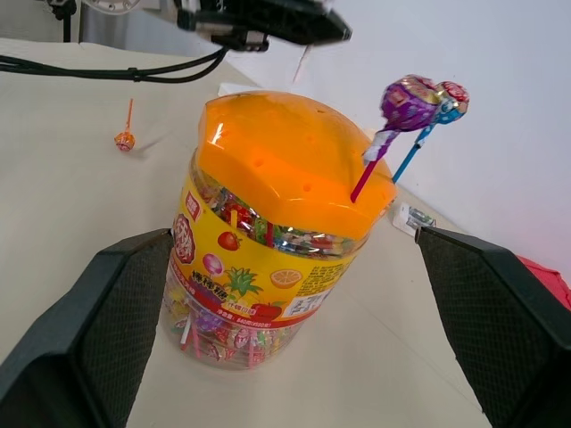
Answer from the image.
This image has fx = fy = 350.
Can you tell me which is farther away, the spot at pixel [268, 388] or the spot at pixel [140, 283]?

the spot at pixel [268, 388]

is the spot at pixel [289, 197] nearer to camera compared to the spot at pixel [180, 286]
Write 1 for yes and 0 for no.

1

How far from the camera would you say the spot at pixel [222, 284] is? I need it in metres.

0.234 m

The spot at pixel [458, 107] and the spot at pixel [225, 299]: which is further from the camera?

the spot at pixel [225, 299]

Can you measure the spot at pixel [222, 284] to the spot at pixel [180, 286]? I need it in metres.

0.053 m

